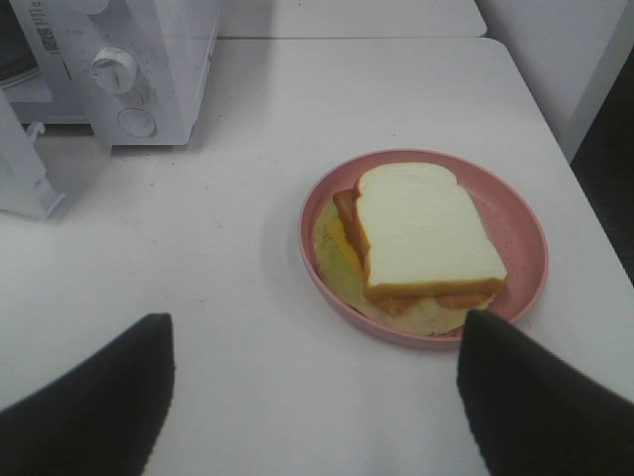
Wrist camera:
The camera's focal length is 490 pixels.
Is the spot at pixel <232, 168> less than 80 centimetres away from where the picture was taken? yes
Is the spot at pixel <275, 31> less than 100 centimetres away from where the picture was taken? yes
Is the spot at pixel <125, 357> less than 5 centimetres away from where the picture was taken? no
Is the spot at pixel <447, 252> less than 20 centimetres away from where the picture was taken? no
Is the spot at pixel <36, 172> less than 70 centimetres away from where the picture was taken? yes
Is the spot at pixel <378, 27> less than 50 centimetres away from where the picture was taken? no
